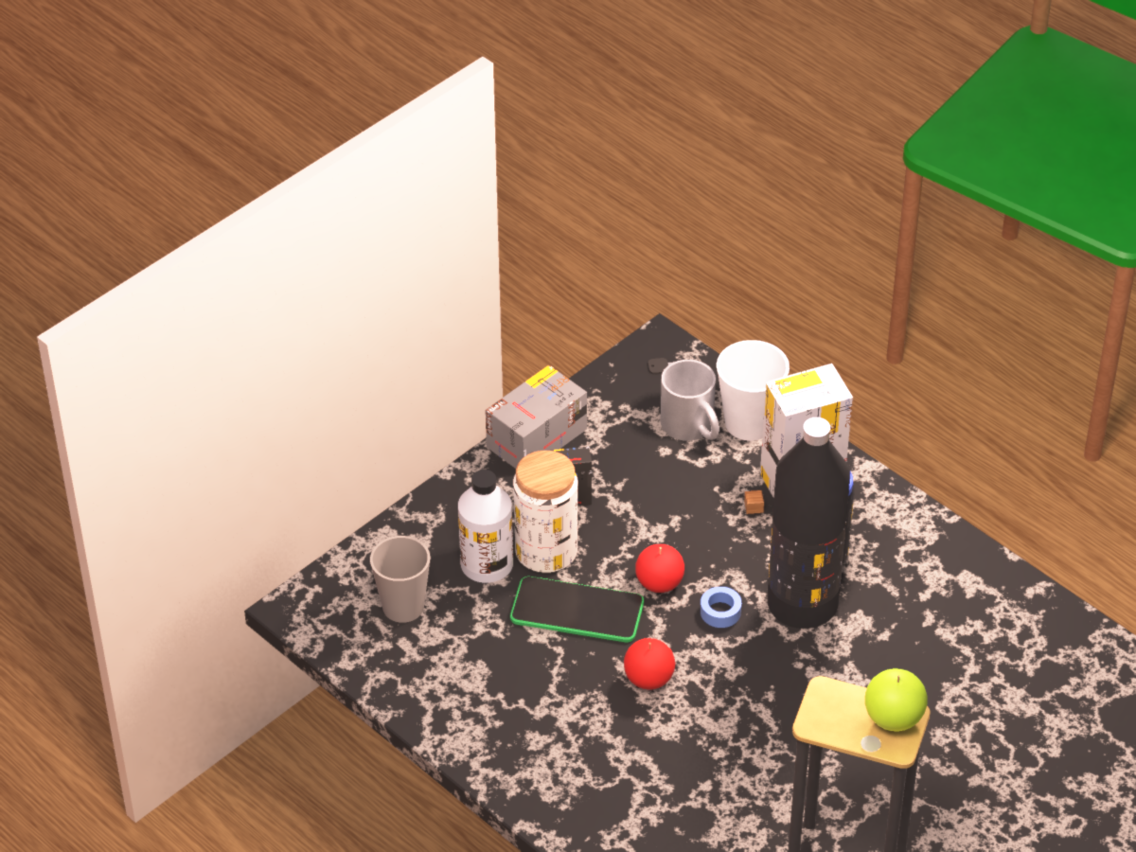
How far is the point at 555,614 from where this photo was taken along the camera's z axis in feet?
11.935

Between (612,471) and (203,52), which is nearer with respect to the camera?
(612,471)

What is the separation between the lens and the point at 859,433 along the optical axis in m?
4.890

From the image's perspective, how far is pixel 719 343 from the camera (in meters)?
5.037

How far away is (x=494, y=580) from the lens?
145.07 inches

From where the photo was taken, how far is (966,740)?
351.1 centimetres

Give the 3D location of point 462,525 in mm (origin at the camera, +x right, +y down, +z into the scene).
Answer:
(-129, 122, 3630)

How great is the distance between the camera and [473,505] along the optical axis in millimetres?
3605

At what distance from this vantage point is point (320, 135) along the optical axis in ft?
17.759

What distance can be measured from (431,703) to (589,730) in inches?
7.61

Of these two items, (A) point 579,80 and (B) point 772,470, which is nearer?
(B) point 772,470

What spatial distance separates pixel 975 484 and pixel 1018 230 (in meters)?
0.602

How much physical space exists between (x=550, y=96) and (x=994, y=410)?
1.097 metres

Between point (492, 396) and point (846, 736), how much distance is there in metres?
1.385

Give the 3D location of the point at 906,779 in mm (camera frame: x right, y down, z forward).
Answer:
(376, 393, 3298)

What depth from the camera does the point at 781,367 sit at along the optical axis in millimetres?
3819

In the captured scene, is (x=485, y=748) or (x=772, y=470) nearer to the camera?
(x=485, y=748)
